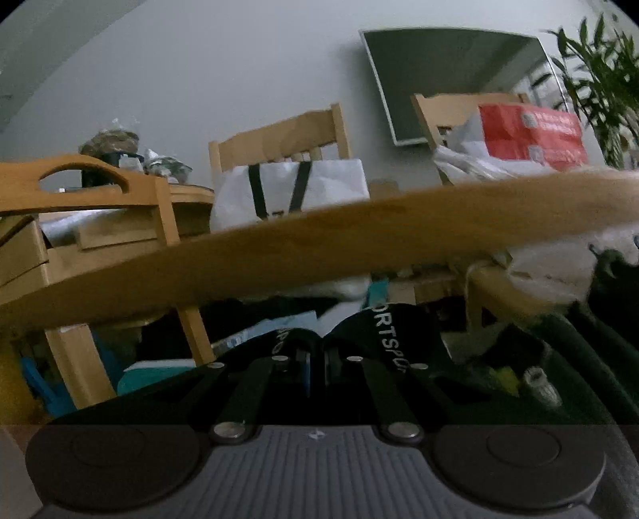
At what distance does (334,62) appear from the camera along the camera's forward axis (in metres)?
1.062

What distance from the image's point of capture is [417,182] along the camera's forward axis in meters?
1.088

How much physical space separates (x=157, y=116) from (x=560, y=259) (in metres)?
1.619

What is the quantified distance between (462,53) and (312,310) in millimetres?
1261

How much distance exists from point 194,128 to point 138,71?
642 mm

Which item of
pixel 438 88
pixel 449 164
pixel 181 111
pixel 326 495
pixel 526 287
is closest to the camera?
pixel 326 495

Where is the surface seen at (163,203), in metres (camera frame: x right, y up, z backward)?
(-0.157, 0.072, -0.274)

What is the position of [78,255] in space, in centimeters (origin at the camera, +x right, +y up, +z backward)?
(-43.9, 3.2, -42.1)

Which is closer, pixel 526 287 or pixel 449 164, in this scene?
pixel 449 164

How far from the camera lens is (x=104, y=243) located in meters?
0.482

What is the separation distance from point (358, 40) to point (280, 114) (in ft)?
1.695

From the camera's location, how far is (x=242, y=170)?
0.573 metres

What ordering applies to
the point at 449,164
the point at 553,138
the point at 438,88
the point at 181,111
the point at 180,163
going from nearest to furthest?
the point at 449,164 → the point at 553,138 → the point at 180,163 → the point at 438,88 → the point at 181,111

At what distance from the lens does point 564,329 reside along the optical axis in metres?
0.178

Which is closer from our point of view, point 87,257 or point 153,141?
point 87,257

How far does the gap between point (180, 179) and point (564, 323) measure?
0.948m

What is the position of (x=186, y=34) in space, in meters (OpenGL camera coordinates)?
(-0.699, 1.289, -1.104)

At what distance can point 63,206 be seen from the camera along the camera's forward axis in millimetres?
145

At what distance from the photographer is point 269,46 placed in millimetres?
1079

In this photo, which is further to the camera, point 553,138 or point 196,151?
point 196,151

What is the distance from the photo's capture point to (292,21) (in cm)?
104.2

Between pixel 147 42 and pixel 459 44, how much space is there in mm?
1673

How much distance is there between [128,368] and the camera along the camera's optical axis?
40.2 centimetres
